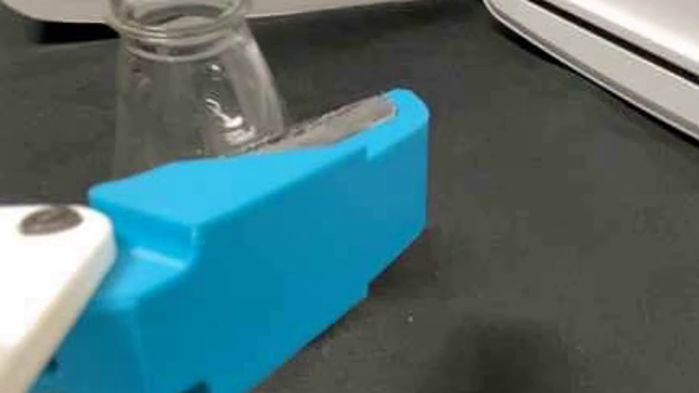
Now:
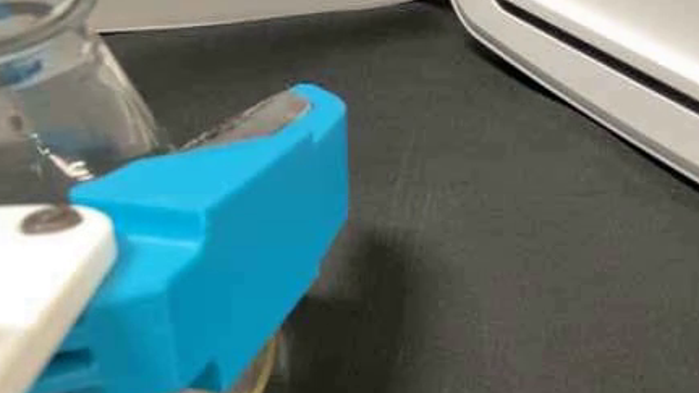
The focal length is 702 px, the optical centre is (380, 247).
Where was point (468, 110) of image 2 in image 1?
[493, 75]
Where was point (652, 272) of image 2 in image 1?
[629, 184]
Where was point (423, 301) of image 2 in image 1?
[459, 203]
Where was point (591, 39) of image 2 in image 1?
[587, 16]
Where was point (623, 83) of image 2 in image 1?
[612, 49]
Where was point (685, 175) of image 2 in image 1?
[660, 119]
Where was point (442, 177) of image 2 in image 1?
[473, 122]
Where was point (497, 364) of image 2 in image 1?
[512, 241]
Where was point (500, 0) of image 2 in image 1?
out of view
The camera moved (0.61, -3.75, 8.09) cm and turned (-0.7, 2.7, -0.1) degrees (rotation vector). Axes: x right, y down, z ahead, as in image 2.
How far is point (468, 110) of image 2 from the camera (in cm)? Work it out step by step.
In image 1: (493, 75)
Lens distortion: small
Corrected for the turn = (493, 75) rotated by (0.7, -2.7, 0.1) degrees = (460, 67)
Parallax in y = 67 − 110 = -43 px
Pixels from centre = 67 − 247 = -180 px
Depth = (focal length × move down − pixels from centre × move ahead) ÷ parallax = (702 × (-3.75) − (-180) × 8.09) ÷ (-43) = (-2632.5 − (-1456.2)) ÷ (-43) = -1176.3 ÷ (-43) = 27.4 cm
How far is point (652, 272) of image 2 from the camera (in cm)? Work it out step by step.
In image 1: (629, 184)
Lens distortion: small
Corrected for the turn = (629, 184) rotated by (0.7, -2.7, 0.1) degrees = (593, 177)
Parallax in y = 177 − 272 = -95 px
Pixels from centre = 177 − 247 = -70 px
Depth = (focal length × move down − pixels from centre × move ahead) ÷ parallax = (702 × (-3.75) − (-70) × 8.09) ÷ (-95) = (-2632.5 − (-566.3)) ÷ (-95) = -2066.2 ÷ (-95) = 21.7 cm
